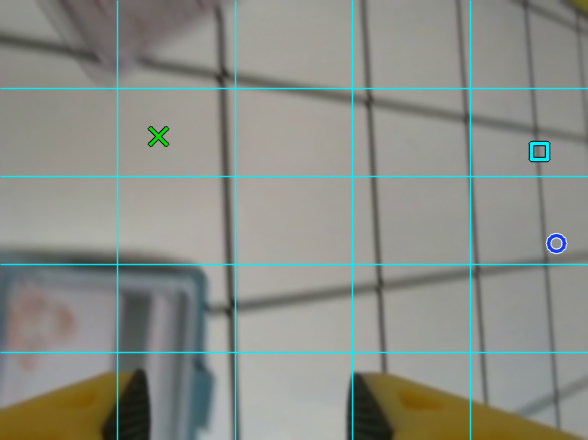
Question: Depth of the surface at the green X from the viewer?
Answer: Roughly 223 mm.

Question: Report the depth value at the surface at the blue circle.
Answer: Roughly 468 mm.

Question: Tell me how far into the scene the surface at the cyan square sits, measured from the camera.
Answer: Roughly 458 mm.

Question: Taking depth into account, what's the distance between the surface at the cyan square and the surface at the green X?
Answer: Roughly 338 mm.

